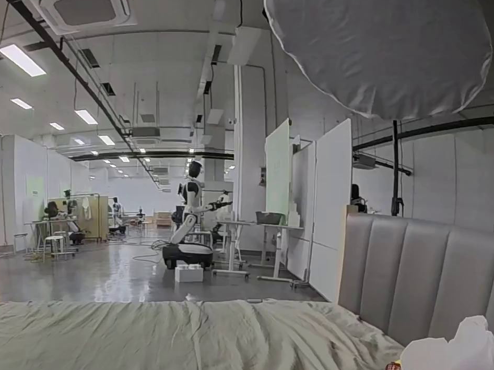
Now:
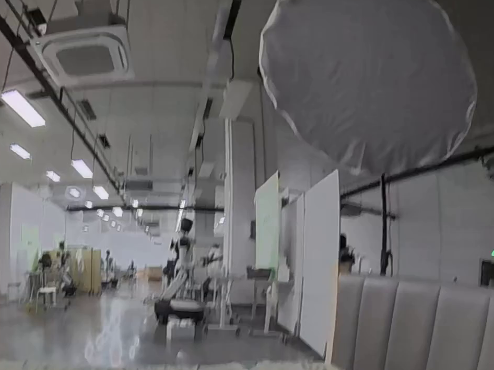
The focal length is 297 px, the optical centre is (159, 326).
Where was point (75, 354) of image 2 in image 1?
[84, 299]
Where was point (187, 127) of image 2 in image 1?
[195, 73]
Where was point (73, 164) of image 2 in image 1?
[77, 113]
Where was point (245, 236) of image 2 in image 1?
[255, 182]
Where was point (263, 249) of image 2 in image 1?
[273, 195]
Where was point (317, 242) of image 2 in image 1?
[327, 188]
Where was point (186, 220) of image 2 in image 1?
[194, 164]
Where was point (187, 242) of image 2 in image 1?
[195, 187]
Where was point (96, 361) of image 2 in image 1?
[103, 301]
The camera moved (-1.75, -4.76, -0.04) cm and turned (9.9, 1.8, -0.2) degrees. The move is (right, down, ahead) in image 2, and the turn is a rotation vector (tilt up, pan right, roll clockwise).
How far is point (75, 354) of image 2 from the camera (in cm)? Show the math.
Match in image 1: (84, 299)
Lens distortion: small
Corrected for the turn = (84, 299) rotated by (-9.9, -1.8, 0.2) degrees = (74, 350)
Shift in y = 350 - 354 = -4 px, too small to triangulate
Estimated depth ≈ 302.3 cm
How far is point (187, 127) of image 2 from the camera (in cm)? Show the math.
Match in image 1: (195, 73)
Lens distortion: too large to triangulate
Estimated depth ≈ 616.0 cm
